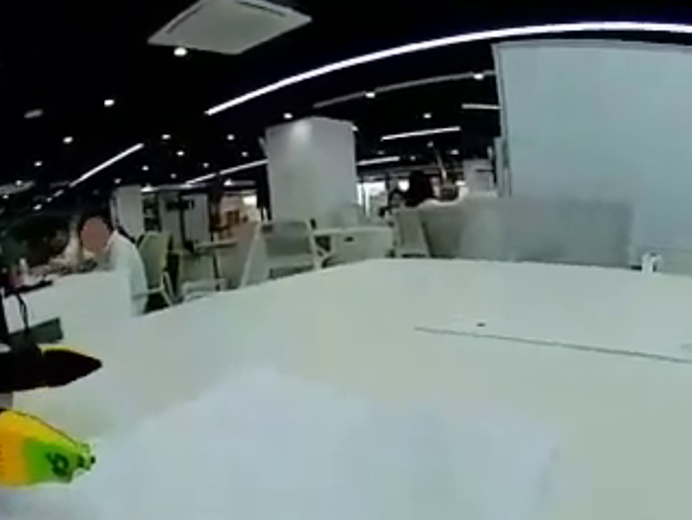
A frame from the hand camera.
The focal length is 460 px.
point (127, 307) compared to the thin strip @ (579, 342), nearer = The thin strip @ (579, 342).
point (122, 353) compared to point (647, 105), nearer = Point (122, 353).
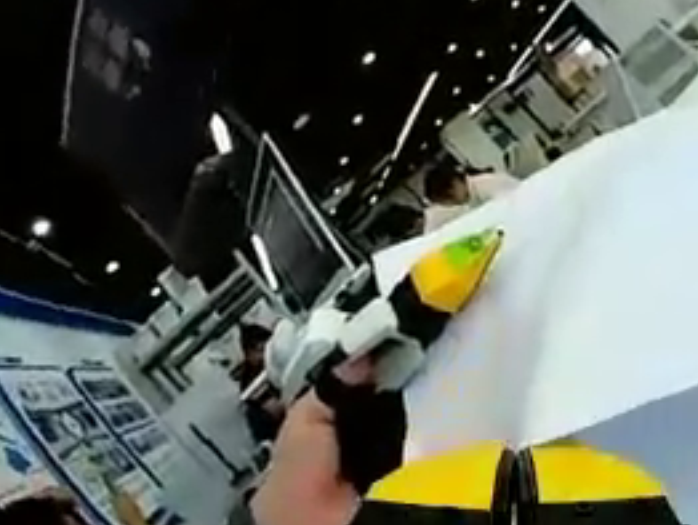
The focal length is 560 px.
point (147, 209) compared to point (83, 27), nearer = Point (83, 27).
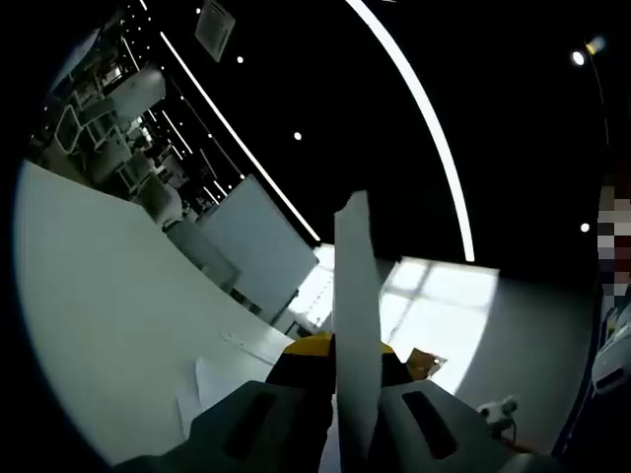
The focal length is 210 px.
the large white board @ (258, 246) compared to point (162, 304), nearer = Point (162, 304).
